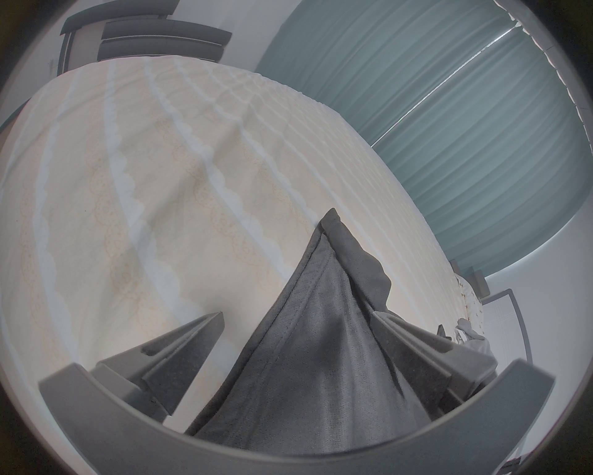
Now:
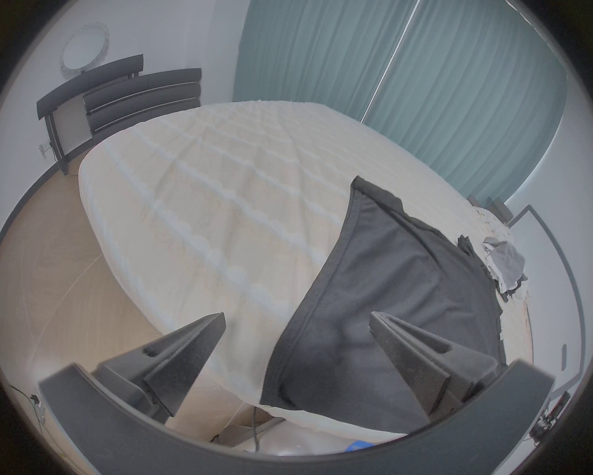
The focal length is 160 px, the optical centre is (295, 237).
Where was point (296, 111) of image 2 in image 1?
[296, 101]
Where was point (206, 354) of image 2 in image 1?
on the gripper
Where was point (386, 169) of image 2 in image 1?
[380, 210]
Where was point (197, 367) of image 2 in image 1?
on the gripper
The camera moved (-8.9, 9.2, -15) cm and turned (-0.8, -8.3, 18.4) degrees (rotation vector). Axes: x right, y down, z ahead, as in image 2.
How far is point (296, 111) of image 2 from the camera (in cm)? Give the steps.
Same point in image 1: (296, 101)
Lens distortion: too large to triangulate
Estimated depth ≈ 61.8 cm
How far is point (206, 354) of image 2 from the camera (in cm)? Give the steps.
Same point in image 1: it moves with the camera, so can't triangulate
Estimated depth ≈ 6.8 cm
